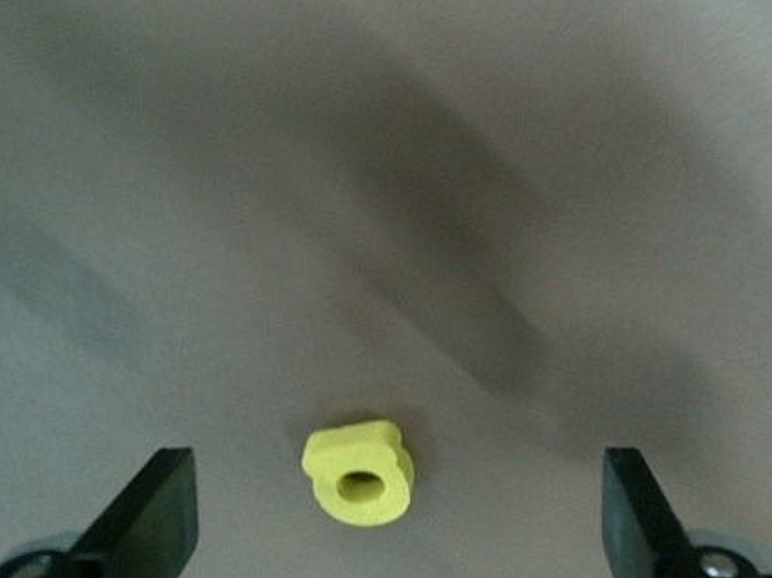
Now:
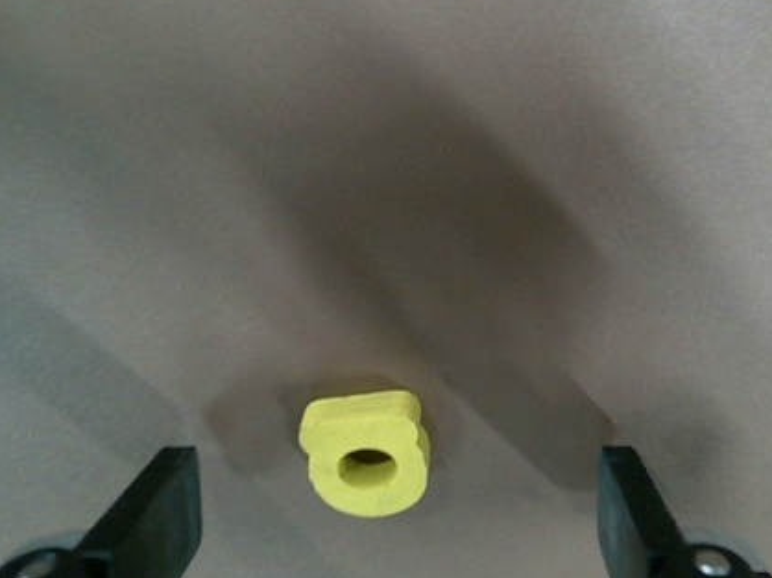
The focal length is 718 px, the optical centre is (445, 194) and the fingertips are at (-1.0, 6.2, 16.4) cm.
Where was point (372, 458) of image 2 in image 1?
[365, 477]
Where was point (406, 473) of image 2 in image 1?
[392, 490]
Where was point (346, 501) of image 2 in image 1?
[345, 513]
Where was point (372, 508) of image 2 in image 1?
[367, 519]
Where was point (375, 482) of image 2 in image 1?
[369, 498]
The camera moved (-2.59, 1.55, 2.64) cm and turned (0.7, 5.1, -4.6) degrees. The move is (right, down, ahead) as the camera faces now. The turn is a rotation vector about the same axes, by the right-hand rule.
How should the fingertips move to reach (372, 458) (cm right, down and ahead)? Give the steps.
Same point in image 1: (365, 477)
Lens distortion: small
Without the rotation = (365, 477) rotated by (-0.7, -5.1, 4.6) degrees = (276, 482)
Disparity in x = 276 - 372 = -96 px
Pixels from centre = 276 - 445 = -169 px
Depth = (focal length · move right - pixels from centre · move ahead) / disparity = (718 · (-2.59) - (-169) · 2.64) / (-96) = (-1859.62 - (-446.16)) / (-96) = -1413.46 / (-96) = 14.7 cm
Right of the camera = (x - centre x) · depth / focal length = (372 - 445) · 14.7 / 718 = -1.5 cm
Down from the camera = (y - centre y) · depth / focal length = (458 - 194) · 14.7 / 718 = 5.4 cm
Offset = (right, down, depth) - fingertips = (-1.5, 5.4, 14.7) - (-1.0, 6.2, 16.4) = (-0.5, -0.8, -1.7) cm
Would closing now pinch that exact spot? yes
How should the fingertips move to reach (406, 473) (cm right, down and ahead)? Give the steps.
Same point in image 1: (392, 490)
Lens distortion: small
Without the rotation = (392, 490) rotated by (-0.7, -5.1, 4.6) degrees = (302, 496)
Disparity in x = 302 - 406 = -104 px
Pixels from centre = 302 - 445 = -143 px
Depth = (focal length · move right - pixels from centre · move ahead) / disparity = (718 · (-2.59) - (-143) · 2.64) / (-104) = (-1859.62 - (-377.52)) / (-104) = -1482.1 / (-104) = 14.3 cm
Right of the camera = (x - centre x) · depth / focal length = (406 - 445) · 14.3 / 718 = -0.8 cm
Down from the camera = (y - centre y) · depth / focal length = (473 - 194) · 14.3 / 718 = 5.6 cm
Offset = (right, down, depth) - fingertips = (-0.8, 5.6, 14.3) - (-1.0, 6.2, 16.4) = (0.2, -0.6, -2.1) cm
Would closing now pinch that exact spot? yes
